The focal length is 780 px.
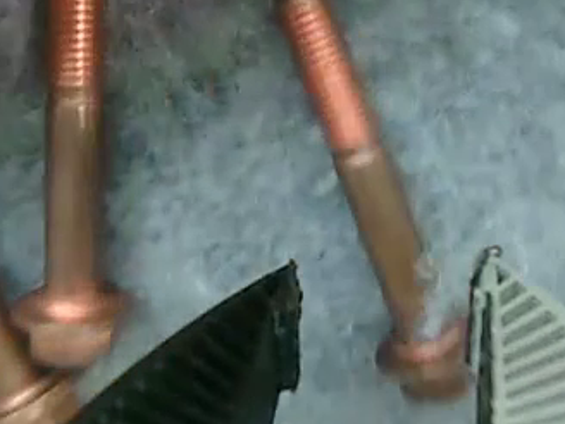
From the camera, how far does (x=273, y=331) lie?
0.120 meters

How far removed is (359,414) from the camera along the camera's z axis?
0.514 feet

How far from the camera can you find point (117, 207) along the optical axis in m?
0.146

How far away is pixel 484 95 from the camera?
0.135m

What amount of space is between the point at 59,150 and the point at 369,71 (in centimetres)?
5.5

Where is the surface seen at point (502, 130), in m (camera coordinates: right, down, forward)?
(0.039, -0.015, 0.137)

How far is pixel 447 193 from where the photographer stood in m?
0.141

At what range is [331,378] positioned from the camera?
15.4 centimetres

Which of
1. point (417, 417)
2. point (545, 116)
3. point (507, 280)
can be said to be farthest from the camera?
point (417, 417)

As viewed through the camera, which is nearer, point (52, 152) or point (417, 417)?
point (52, 152)

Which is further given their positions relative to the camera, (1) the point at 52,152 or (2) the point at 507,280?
(1) the point at 52,152

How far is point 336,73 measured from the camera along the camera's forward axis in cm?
13.0

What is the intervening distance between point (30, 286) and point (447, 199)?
8.0 centimetres

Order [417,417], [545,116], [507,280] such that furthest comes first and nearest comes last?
[417,417]
[545,116]
[507,280]

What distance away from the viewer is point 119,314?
144 mm

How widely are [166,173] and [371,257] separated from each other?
1.59 inches

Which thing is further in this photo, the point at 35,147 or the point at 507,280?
the point at 35,147

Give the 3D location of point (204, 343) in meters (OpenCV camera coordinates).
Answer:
(-0.011, 0.019, 0.114)

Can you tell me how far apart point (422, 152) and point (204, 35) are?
0.044 m

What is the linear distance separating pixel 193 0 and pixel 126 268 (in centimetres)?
5.1

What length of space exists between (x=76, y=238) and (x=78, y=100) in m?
0.024

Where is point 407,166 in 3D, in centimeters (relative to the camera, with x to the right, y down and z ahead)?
(2.3, -0.8, 14.0)

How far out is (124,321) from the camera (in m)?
0.153
